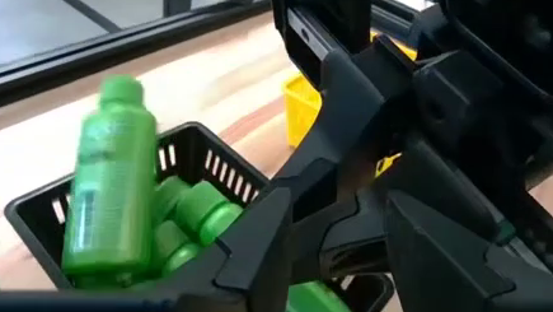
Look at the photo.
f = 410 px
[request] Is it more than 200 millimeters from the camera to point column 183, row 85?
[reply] Yes.
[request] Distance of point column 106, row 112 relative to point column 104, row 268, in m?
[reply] Approximately 0.075 meters.
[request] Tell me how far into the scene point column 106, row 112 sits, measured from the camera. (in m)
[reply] Approximately 0.204 meters.
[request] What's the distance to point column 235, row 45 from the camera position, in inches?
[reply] Approximately 17.7 inches.
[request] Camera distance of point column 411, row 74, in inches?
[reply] Approximately 4.8 inches.
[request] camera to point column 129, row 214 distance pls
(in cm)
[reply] Approximately 18.2 centimeters.
